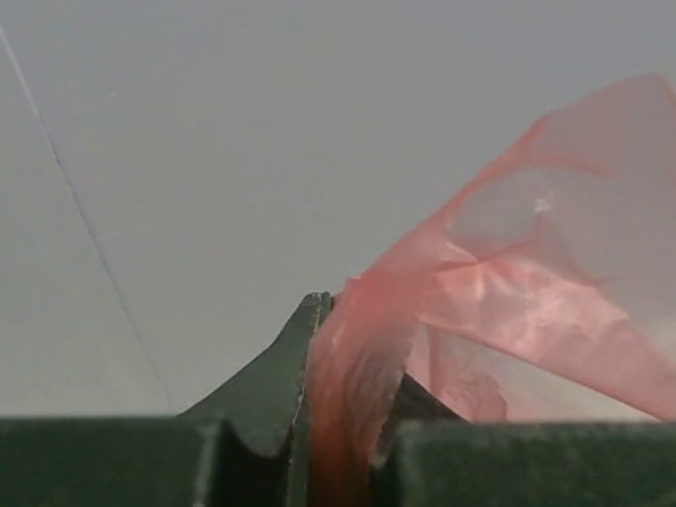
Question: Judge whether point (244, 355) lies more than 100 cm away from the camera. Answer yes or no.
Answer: no

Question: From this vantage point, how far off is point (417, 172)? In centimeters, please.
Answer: Looks like 42.7 cm.

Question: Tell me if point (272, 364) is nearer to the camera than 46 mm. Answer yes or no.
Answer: no

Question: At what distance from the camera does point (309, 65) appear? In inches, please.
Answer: Estimated at 14.3 in.

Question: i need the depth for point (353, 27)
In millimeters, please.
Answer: About 351 mm from the camera.

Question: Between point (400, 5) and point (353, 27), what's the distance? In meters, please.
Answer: I'd say 0.028 m.

